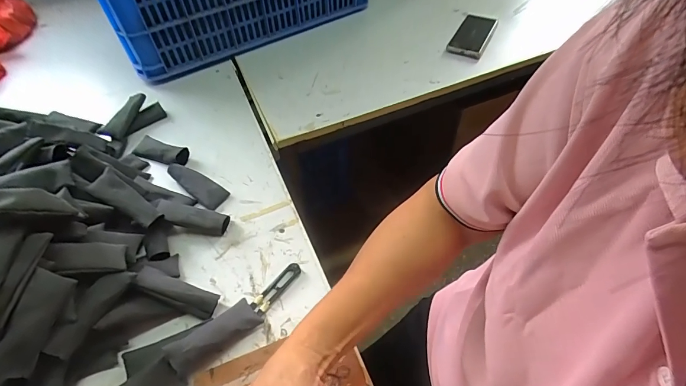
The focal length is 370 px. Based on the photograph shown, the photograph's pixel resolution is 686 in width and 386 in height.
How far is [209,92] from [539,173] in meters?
0.687

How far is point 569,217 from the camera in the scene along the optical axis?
23.0 centimetres

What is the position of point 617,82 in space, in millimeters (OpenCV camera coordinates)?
(145, -58, 196)

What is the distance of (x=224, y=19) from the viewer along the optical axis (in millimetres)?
758

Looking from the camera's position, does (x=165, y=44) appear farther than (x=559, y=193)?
Yes

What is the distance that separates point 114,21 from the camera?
26.78 inches

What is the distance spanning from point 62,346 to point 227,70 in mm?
589

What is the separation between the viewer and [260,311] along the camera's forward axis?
46.5cm

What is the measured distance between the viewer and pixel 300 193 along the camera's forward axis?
39.75 inches

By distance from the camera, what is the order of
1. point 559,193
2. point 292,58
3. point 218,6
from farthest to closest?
point 292,58, point 218,6, point 559,193

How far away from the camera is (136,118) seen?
0.700 metres

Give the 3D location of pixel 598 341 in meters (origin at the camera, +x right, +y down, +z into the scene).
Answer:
(0.152, 0.088, 0.221)

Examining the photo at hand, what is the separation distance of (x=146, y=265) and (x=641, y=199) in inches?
20.03

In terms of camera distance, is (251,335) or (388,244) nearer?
(388,244)

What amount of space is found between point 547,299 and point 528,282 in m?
0.016

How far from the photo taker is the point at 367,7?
0.936 metres

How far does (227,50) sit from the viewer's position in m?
0.808

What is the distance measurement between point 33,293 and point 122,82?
0.581 metres

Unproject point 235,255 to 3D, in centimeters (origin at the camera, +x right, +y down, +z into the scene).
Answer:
(-15.1, 8.8, 52.4)

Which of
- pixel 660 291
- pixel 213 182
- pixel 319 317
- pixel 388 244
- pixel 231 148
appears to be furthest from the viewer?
pixel 231 148

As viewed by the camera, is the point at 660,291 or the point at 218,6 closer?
the point at 660,291

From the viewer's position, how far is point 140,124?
2.286 ft

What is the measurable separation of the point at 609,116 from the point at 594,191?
4.3cm
